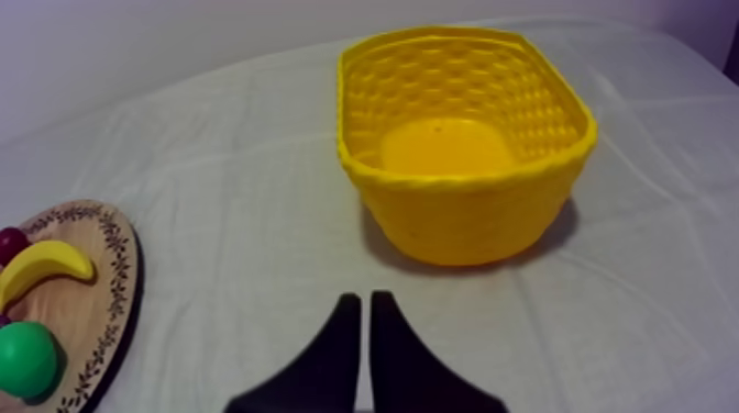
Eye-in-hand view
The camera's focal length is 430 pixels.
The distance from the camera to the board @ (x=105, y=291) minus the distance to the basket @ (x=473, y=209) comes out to 0.06 meters.
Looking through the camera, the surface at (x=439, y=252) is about 0.29 meters away.
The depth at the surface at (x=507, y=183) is 0.23 meters.
